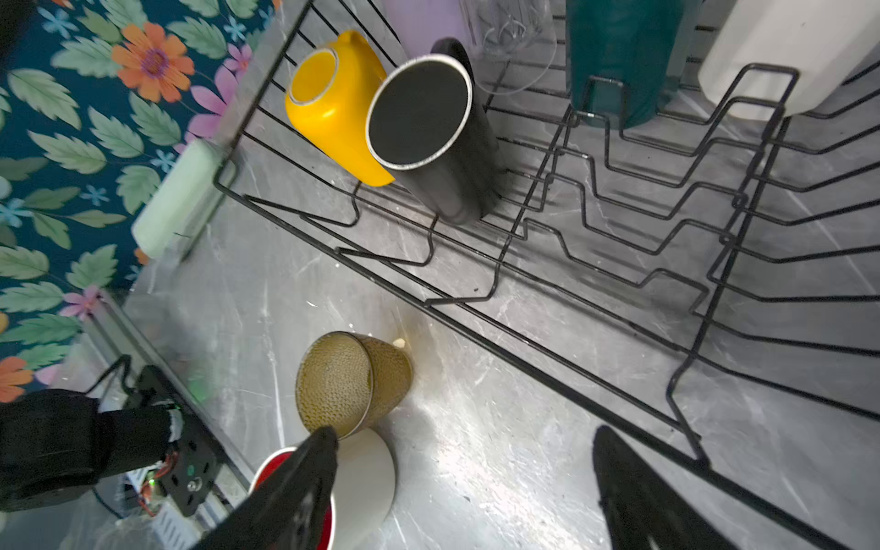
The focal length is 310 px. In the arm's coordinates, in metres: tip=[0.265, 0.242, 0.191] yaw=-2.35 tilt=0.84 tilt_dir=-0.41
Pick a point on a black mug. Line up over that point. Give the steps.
Black mug: pixel (432, 142)
Spot straight below the gripper: (537, 394)
Error right in the image ≈ -0.037 m
Error up in the image ≈ 0.147 m
Image right, in the arm's axes = (cos(yaw), sin(yaw)) = (cos(-2.35), sin(-2.35)) = (-0.703, -0.711)
Image up, in the arm's axes = (-sin(yaw), cos(yaw)) = (0.711, -0.703)
Move = error right · image right + error up · image up = -0.037 · (-0.703, -0.711) + 0.147 · (0.711, -0.703) = (0.131, -0.077) m
New position = tip + move = (0.265, 0.242) + (0.131, -0.077) = (0.396, 0.165) m
Distance to move = √(0.131² + (-0.077)²) = 0.152 m
Lined up before the move (within 0.02 m)? 0.152 ≥ 0.02, so no
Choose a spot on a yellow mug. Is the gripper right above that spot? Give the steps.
Yellow mug: pixel (340, 75)
Spot straight below the gripper: (537, 394)
Error right in the image ≈ -0.113 m
Error up in the image ≈ 0.220 m
Image right, in the arm's axes = (cos(yaw), sin(yaw)) = (cos(-2.35), sin(-2.35)) = (-0.703, -0.711)
Image up, in the arm's axes = (-sin(yaw), cos(yaw)) = (0.711, -0.703)
Move = error right · image right + error up · image up = -0.113 · (-0.703, -0.711) + 0.220 · (0.711, -0.703) = (0.236, -0.074) m
New position = tip + move = (0.265, 0.242) + (0.236, -0.074) = (0.501, 0.168) m
Distance to move = √(0.236² + (-0.074)²) = 0.247 m
Lined up (within 0.02 m)? 0.247 ≥ 0.02, so no
